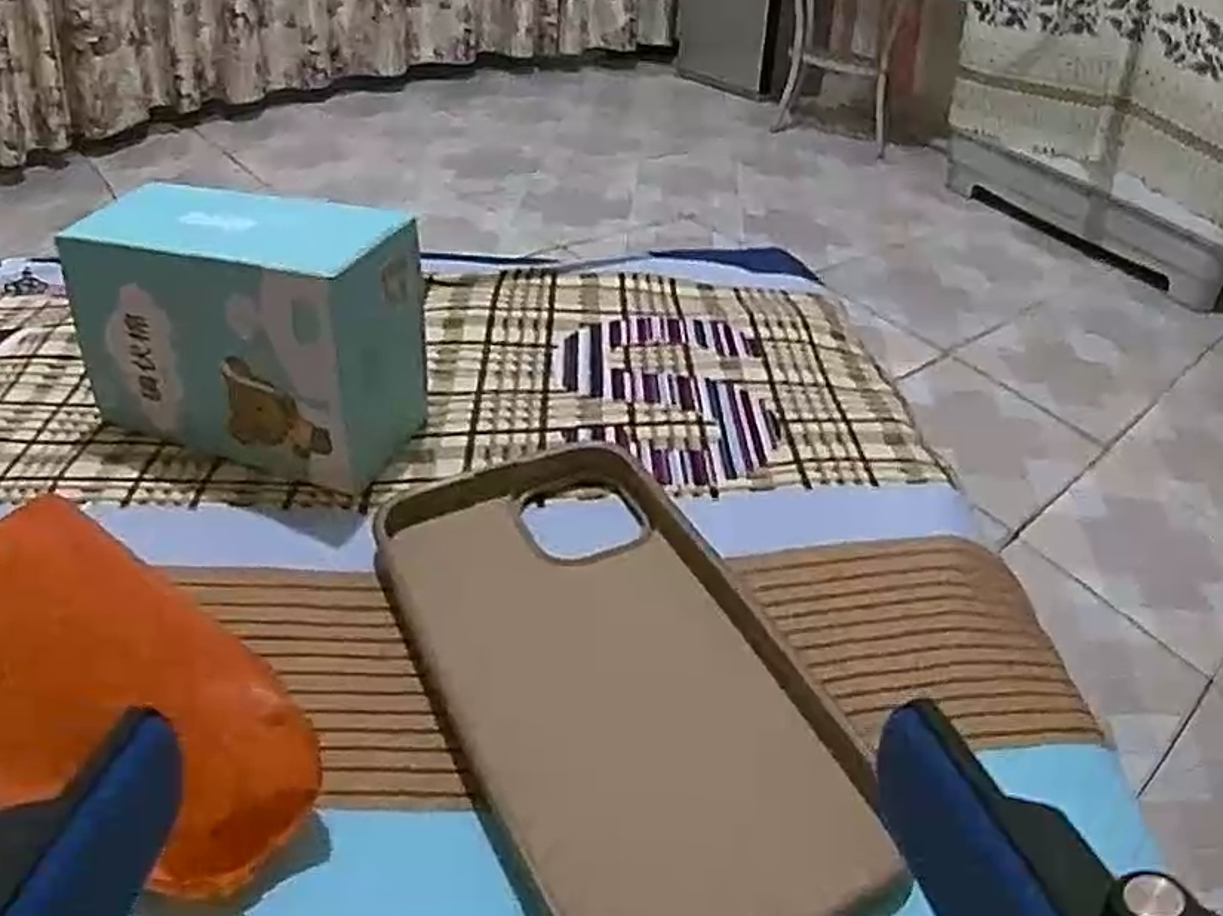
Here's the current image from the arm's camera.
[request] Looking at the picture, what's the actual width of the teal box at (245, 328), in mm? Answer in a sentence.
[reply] The estimated width of the teal box at (245, 328) is 79 mm.
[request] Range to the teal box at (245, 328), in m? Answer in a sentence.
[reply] Seen from the camera, the teal box at (245, 328) lies at a depth of 0.239 m.
